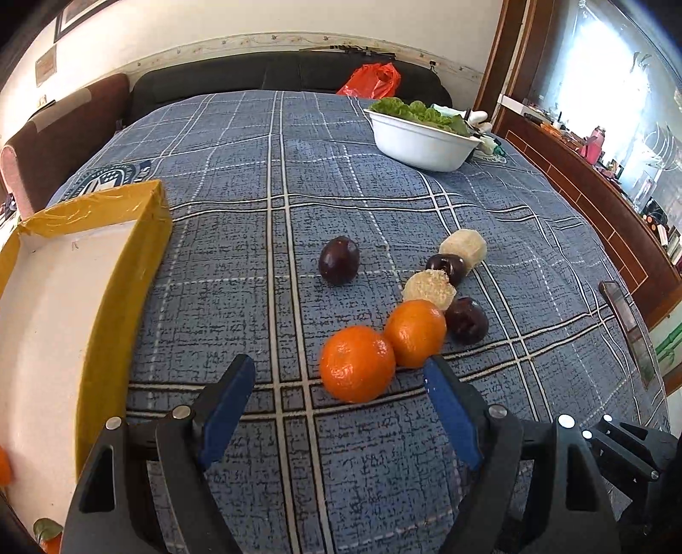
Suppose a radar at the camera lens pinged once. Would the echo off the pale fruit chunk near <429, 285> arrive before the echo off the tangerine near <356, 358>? no
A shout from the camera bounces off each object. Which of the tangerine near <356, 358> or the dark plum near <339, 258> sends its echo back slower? the dark plum
